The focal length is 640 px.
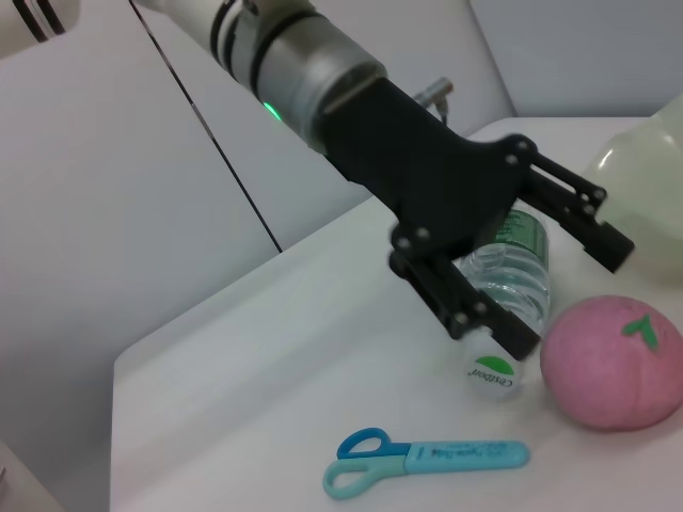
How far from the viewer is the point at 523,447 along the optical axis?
33.1cm

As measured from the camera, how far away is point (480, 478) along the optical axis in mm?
333

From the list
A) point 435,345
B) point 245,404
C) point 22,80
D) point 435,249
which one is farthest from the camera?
point 22,80

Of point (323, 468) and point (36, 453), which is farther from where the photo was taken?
point (36, 453)

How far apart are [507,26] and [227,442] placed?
23.41 inches

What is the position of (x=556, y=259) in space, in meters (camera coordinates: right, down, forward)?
(0.156, 0.002, 0.486)

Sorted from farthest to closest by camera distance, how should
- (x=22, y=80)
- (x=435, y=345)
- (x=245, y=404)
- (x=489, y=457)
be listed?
1. (x=22, y=80)
2. (x=245, y=404)
3. (x=435, y=345)
4. (x=489, y=457)

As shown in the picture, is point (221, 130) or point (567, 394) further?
point (221, 130)

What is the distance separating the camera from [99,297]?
2.558ft

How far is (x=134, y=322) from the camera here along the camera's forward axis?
0.80m

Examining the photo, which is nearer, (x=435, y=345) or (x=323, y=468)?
(x=323, y=468)

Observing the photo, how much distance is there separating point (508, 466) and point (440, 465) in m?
0.04

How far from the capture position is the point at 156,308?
0.81 m

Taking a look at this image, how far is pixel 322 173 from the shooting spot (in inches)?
33.52

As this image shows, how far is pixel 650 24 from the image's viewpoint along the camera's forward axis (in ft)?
1.96

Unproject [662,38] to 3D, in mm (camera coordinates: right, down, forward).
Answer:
(285, -199, 593)

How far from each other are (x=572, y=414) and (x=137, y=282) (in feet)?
1.98

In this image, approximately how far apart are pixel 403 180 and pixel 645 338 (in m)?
0.13

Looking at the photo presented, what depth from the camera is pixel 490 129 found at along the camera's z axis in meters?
0.86

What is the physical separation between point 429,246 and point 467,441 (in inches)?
4.91

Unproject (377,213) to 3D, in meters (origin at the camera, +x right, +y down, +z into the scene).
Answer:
(0.035, -0.053, 0.782)

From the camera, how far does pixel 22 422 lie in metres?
0.77

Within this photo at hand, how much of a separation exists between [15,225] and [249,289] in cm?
26.7
